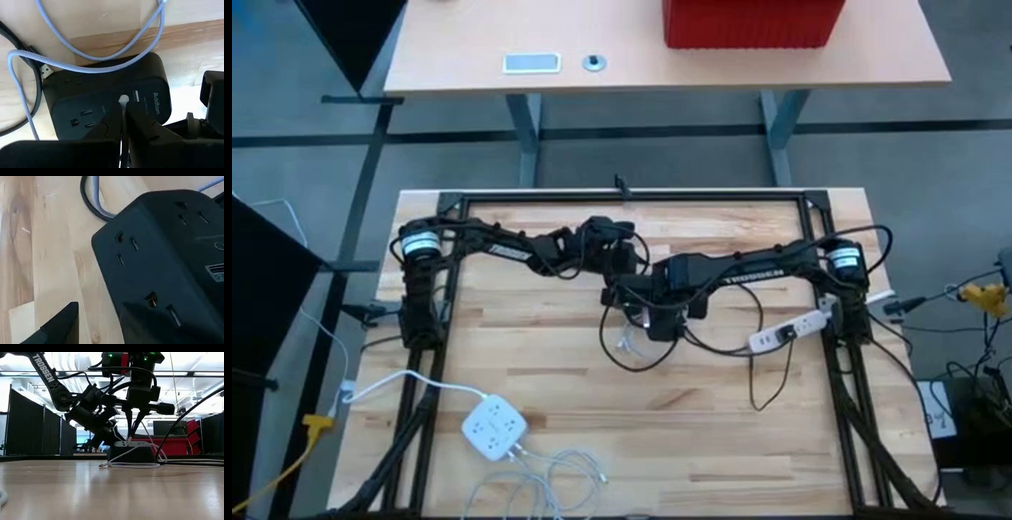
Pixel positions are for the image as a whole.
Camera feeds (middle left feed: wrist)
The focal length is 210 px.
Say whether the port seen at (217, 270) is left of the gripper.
No
